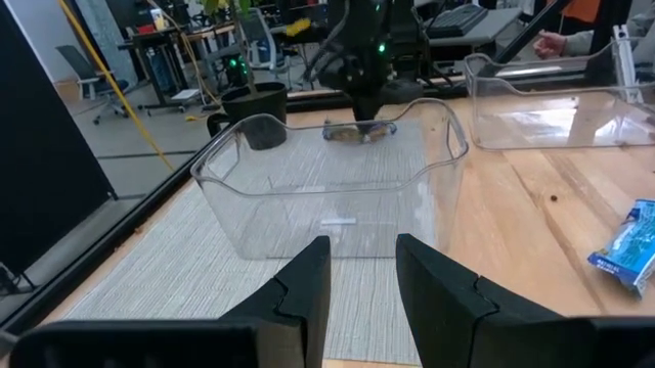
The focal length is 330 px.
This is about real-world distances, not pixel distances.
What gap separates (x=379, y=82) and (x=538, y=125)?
0.23 meters

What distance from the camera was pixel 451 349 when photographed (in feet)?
0.22

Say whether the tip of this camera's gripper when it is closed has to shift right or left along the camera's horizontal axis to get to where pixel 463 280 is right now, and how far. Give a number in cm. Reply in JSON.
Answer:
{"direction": "right", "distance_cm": 1.9}

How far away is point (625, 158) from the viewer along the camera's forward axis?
411mm

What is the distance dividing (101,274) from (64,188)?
85.67 inches

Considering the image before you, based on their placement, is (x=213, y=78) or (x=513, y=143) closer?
(x=513, y=143)

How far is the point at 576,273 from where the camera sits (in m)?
0.28

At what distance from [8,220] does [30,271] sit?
310mm

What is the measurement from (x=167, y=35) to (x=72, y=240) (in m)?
2.77

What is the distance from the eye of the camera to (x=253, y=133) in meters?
0.45

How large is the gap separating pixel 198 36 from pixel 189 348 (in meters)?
4.70

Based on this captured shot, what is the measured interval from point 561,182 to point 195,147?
308.1 cm

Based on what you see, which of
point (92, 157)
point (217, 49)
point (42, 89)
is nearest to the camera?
point (42, 89)

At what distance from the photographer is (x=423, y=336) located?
3.30 inches

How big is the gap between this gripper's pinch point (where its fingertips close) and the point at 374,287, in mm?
208

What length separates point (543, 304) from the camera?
0.26 meters

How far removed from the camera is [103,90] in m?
4.50

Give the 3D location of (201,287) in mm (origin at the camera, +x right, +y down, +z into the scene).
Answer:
(-129, 101, 330)

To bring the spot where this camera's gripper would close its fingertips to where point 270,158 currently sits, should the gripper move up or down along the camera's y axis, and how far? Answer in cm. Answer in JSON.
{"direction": "up", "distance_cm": 6.1}

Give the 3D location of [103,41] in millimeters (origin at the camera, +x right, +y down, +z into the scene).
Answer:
(-2875, -1854, 4162)

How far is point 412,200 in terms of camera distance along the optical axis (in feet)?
0.92

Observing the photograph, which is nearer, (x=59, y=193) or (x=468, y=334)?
(x=468, y=334)

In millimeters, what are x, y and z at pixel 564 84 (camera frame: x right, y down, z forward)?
(461, -203, 645)

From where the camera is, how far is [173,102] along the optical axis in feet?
13.82

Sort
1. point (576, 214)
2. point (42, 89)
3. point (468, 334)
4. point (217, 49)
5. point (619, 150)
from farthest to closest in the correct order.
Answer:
point (217, 49), point (42, 89), point (619, 150), point (576, 214), point (468, 334)

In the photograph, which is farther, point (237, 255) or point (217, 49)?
point (217, 49)

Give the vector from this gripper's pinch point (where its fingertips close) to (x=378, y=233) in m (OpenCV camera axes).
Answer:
(0.035, 0.025, 0.201)
